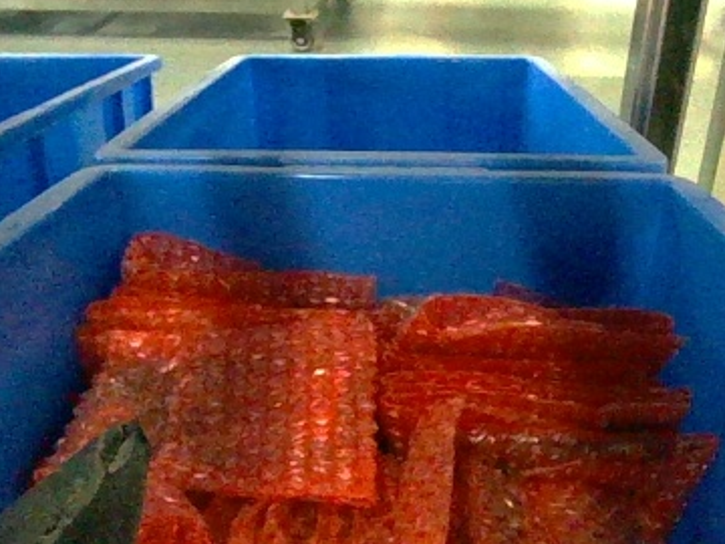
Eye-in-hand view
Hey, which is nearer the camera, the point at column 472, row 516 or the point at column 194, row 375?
Looking at the point at column 472, row 516 and the point at column 194, row 375, what sits nearer the lens is the point at column 472, row 516.
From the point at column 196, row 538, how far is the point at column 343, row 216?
The distance of the point at column 196, row 538 from the point at column 343, row 216 is about 240 mm.
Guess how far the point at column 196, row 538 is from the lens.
The camera depth at the point at column 196, row 538 is 275 mm.
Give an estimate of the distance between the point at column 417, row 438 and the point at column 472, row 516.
The vector from the point at column 417, row 438 to the point at column 472, row 516 has a length of 39 mm.
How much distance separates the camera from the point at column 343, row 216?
Along the camera's viewing axis, the point at column 343, row 216 is 477 mm out.
